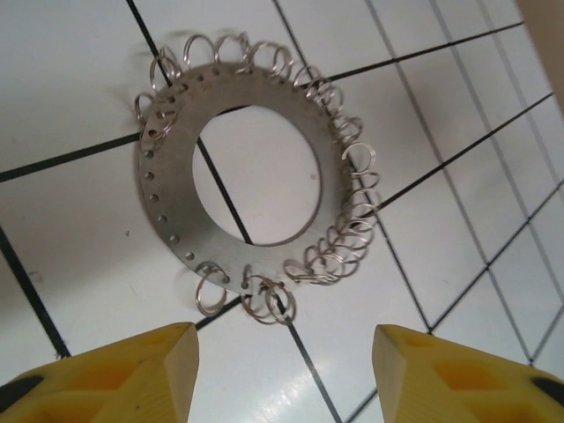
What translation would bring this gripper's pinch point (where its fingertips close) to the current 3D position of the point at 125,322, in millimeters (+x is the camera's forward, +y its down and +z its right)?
(66, 16, -73)

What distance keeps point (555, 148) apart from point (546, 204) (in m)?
0.091

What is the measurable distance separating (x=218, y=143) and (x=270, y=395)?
0.143 m

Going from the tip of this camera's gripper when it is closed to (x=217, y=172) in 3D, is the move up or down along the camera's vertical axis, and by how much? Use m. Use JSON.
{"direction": "up", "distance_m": 0.057}

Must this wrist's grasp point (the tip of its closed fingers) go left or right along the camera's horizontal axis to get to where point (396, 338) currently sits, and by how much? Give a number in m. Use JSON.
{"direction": "right", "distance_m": 0.025}

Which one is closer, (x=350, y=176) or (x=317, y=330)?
(x=317, y=330)

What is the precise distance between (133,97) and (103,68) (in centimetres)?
1.9

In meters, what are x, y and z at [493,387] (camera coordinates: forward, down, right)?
(0.063, 0.032, 0.039)

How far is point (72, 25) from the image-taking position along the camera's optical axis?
171 millimetres

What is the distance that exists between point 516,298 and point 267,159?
0.281 metres

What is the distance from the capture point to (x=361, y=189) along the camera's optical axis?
0.809ft

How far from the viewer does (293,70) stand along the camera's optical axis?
0.783ft

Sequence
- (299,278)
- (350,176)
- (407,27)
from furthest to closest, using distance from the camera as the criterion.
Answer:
1. (407,27)
2. (350,176)
3. (299,278)

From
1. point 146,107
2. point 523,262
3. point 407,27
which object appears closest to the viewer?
point 146,107

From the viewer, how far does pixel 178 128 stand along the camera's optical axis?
18.8 centimetres

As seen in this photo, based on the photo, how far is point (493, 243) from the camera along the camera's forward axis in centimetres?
32.3

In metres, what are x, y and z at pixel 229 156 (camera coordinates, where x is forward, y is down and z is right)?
(0.202, -0.033, -0.029)

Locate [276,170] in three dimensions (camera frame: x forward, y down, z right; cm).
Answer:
(21.6, -2.7, -0.2)

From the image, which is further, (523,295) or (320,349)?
(523,295)

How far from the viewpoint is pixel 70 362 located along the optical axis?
7.0 cm

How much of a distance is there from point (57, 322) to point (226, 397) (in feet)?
0.286

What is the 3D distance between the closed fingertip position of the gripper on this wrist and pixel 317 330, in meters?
0.124

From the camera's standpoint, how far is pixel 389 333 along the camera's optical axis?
0.271 feet

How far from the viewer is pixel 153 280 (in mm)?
169

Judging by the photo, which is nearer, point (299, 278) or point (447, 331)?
point (299, 278)

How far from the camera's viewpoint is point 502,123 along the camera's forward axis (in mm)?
374
